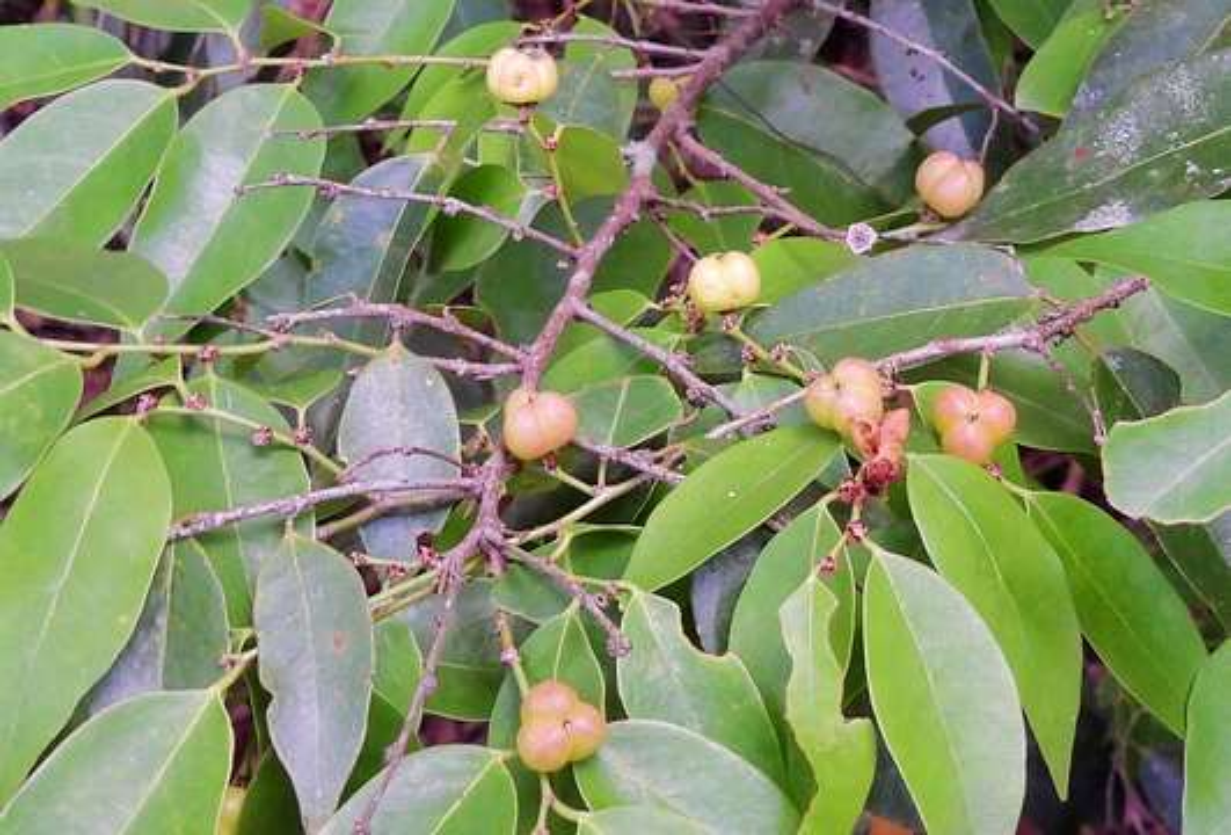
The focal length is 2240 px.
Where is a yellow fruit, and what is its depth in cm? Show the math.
Location: (724, 281)
Endpoints: (689, 291), (759, 274)
Span in the image = √((759 - 689)² + (291 - 274)²) = 72 px
Physical span ≈ 1.2 cm
Depth = focal length × physical span / span in the image = 2240 × 1.2 / 72 = 37.3 cm
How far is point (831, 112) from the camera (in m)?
0.476
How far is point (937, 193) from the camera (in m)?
0.427
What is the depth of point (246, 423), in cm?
37.0
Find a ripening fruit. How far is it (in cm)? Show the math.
Location: (949, 184)
Endpoints: (919, 168), (979, 198)
Span in the image = √((979 - 919)² + (198 - 168)²) = 67 px
Physical span ≈ 1.3 cm
Depth = focal length × physical span / span in the image = 2240 × 1.3 / 67 = 43.5 cm
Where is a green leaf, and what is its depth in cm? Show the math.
Location: (1004, 590)
Endpoints: (940, 455), (1065, 794)
Span in the image = √((1065 - 940)² + (794 - 455)²) = 361 px
Physical span ≈ 5.5 cm
Depth = focal length × physical span / span in the image = 2240 × 5.5 / 361 = 34.1 cm
